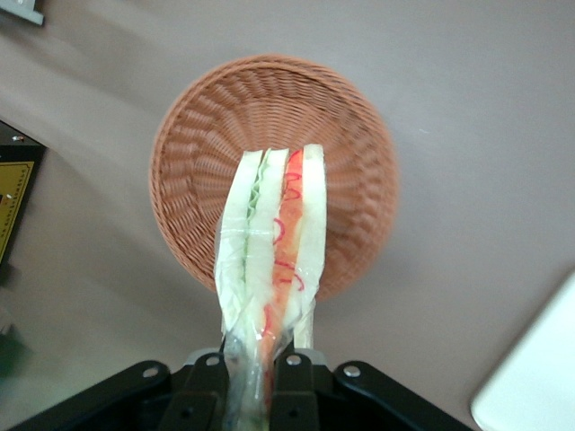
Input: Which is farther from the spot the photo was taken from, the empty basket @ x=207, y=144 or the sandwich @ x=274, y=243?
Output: the empty basket
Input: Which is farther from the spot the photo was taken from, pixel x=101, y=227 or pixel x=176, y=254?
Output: pixel x=101, y=227
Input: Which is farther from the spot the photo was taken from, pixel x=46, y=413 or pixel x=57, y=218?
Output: pixel x=57, y=218
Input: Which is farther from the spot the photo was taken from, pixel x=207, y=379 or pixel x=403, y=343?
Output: pixel x=403, y=343
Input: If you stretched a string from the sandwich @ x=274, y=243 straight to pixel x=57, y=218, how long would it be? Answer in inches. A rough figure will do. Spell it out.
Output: twenty inches
